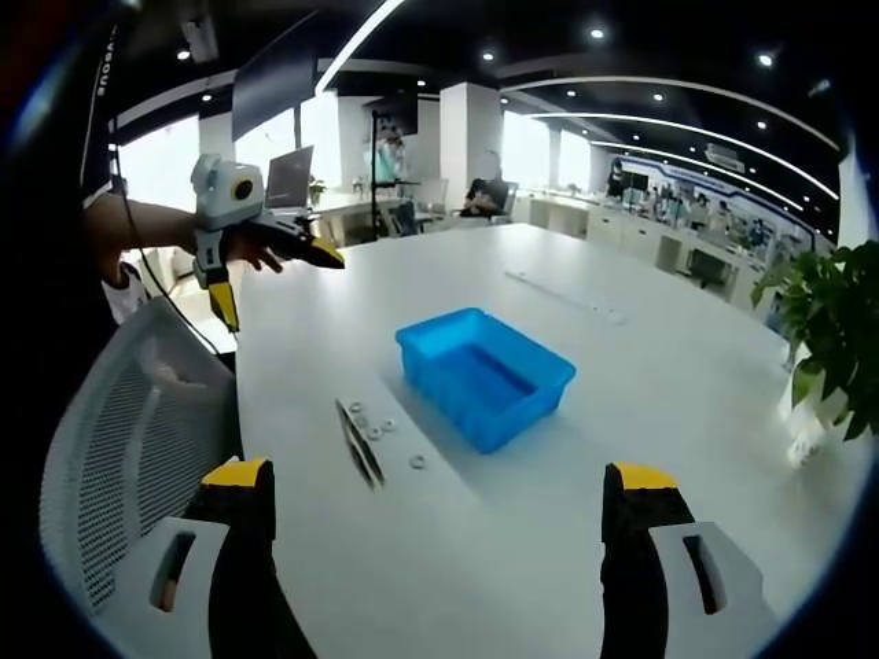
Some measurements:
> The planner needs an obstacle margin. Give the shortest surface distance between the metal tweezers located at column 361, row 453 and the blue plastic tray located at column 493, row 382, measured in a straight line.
7.6 cm.
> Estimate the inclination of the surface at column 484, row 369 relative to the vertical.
88°.
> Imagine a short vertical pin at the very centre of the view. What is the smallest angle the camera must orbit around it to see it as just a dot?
59°.
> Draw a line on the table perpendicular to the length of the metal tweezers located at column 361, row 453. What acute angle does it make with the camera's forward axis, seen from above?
57°.
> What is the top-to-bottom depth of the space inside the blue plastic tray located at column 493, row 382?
5.0 cm.
